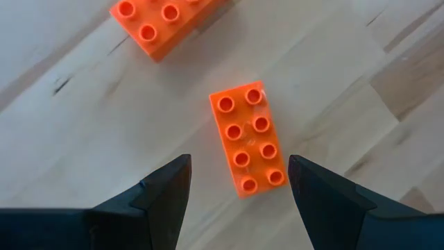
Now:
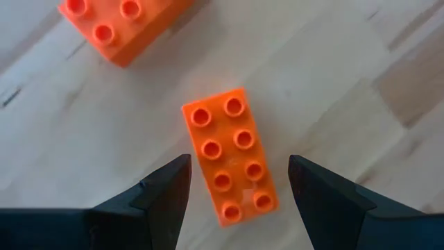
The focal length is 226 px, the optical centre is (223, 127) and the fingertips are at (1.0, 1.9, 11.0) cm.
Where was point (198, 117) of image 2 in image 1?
[223, 104]
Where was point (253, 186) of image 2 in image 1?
[267, 163]
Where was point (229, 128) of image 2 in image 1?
[249, 114]
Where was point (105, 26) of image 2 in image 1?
[149, 26]
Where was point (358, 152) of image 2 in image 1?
[356, 139]
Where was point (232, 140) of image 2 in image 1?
[251, 124]
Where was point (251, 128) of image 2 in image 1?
[267, 115]
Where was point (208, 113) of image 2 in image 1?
[232, 101]
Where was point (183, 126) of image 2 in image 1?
[209, 113]
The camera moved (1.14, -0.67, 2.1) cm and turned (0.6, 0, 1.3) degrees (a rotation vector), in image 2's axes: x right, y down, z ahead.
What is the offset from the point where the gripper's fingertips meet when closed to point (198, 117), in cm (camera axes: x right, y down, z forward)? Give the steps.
In image 1: (223, 104)
Lens distortion: small
Without the rotation = (223, 104) rotated by (-0.6, 0, -1.3) degrees = (223, 106)
Shift in x = 223 − 198 = 25 px
Pixels from centre = 223 − 223 = 0 px
Depth = (focal length × move right − pixels from centre × move ahead) ÷ shift = (226 × 1.14 − 0 × 2.1) ÷ 25 = (257.64 − 0) ÷ 25 = 257.64 ÷ 25 = 10.3 cm
Right of the camera = (x − centre x) × depth ÷ focal length = (198 − 223) × 10.3 ÷ 226 = -1.1 cm
Down from the camera = (y − centre y) × depth ÷ focal length = (117 − 127) × 10.3 ÷ 226 = -0.5 cm
From the fingertips = (right, down, depth) − fingertips = (-1.1, -0.5, 10.3) − (1.0, 1.9, 11.0) = (-2.1, -2.4, -0.7) cm
If I closed now, would that point be between the fingertips? no
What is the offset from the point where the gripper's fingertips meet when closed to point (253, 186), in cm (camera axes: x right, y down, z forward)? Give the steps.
In image 1: (267, 163)
Lens distortion: small
Without the rotation = (267, 163) rotated by (-0.6, 0, -1.3) degrees = (268, 164)
Shift in y = 164 − 186 = -22 px
Pixels from centre = 164 − 127 = 37 px
Depth = (focal length × move down − pixels from centre × move ahead) ÷ shift = (226 × (-0.67) − 37 × 2.1) ÷ (-22) = (-151.42 − 77.7) ÷ (-22) = -229.12 ÷ (-22) = 10.4 cm
Right of the camera = (x − centre x) × depth ÷ focal length = (253 − 223) × 10.4 ÷ 226 = 1.4 cm
Down from the camera = (y − centre y) × depth ÷ focal length = (186 − 127) × 10.4 ÷ 226 = 2.7 cm
From the fingertips = (right, down, depth) − fingertips = (1.4, 2.7, 10.4) − (1.0, 1.9, 11.0) = (0.4, 0.8, -0.6) cm
If I closed now, would that point be between the fingertips? yes
